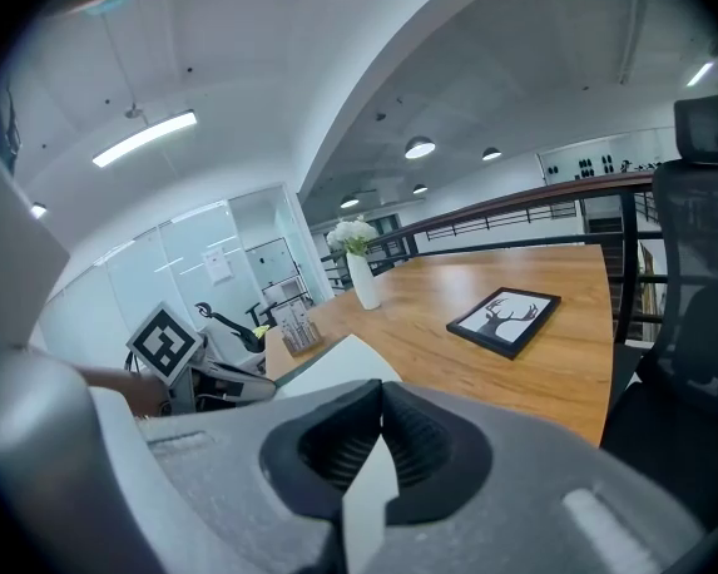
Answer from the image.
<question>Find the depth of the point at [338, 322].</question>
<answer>Around 64cm.</answer>
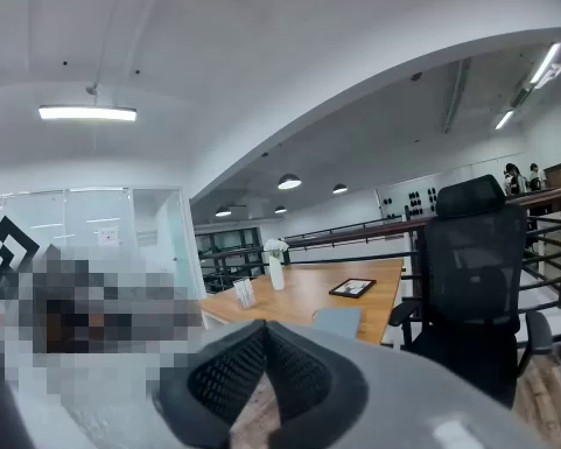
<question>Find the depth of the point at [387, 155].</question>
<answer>Around 541cm.</answer>
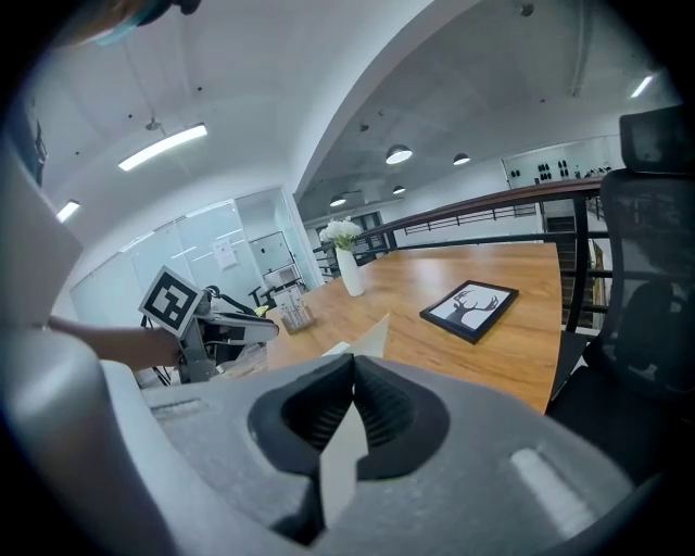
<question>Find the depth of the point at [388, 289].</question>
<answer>Around 62cm.</answer>
